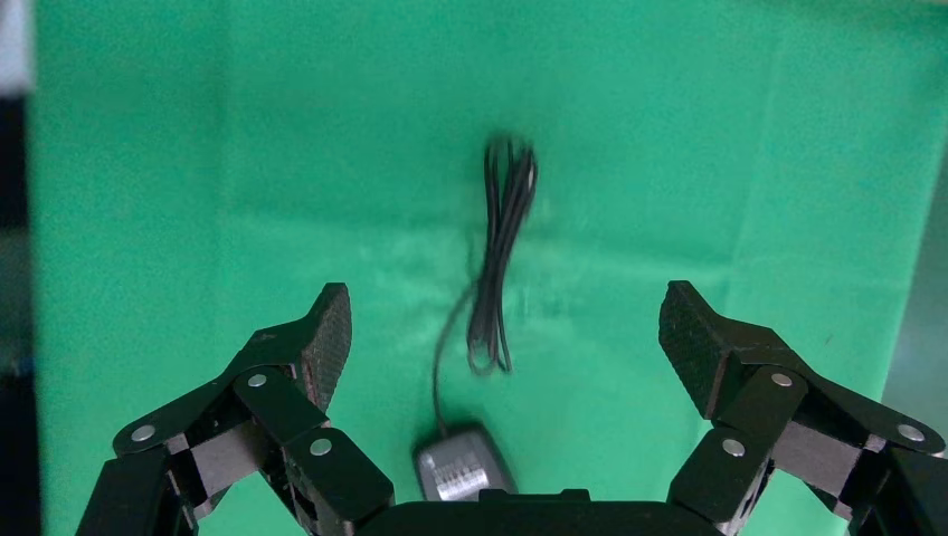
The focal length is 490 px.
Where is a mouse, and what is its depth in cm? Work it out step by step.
Position in the image: (463, 466)
Opposite edges: (419, 481), (500, 458)
Size in the image = sqrt((500 - 419)^2 + (481 - 458)^2) = 84 px
Real size ≈ 5.0 cm
Distance = focal length * real size / size in the image = 490 * 5.0 / 84 = 29.2 cm
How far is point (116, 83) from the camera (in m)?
0.248
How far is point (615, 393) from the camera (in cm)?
32.4
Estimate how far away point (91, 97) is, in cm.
24.7
